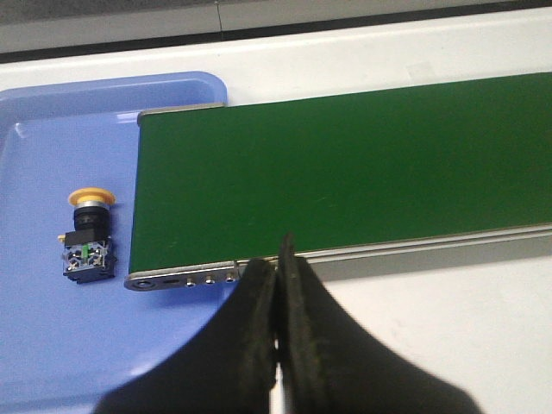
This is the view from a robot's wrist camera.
Left or right: which way must the jaws travel to line up with the metal end bracket at [183, 278]? Reply in plain English. Aligning the TCP with the metal end bracket at [183, 278] requires a shift to the left.
Would the gripper have to move left or right to meet the blue tray at [52, 139]? Reply in plain English. Aligning the TCP with the blue tray at [52, 139] requires a shift to the left.
lateral delta fingertips to the button at [87, 235]
Reply in plain English. The left/right gap between the gripper fingers and the button at [87, 235] measures 15.4 centimetres to the left.
Straight-line distance, gripper fingertips to the green conveyor belt at [345, 165]? Reply in plain English. The distance from the fingertips to the green conveyor belt at [345, 165] is 23.6 centimetres.
Depth of the button at [87, 235] from the viewer? Reply in plain English. The camera is separated from the button at [87, 235] by 35.7 centimetres.
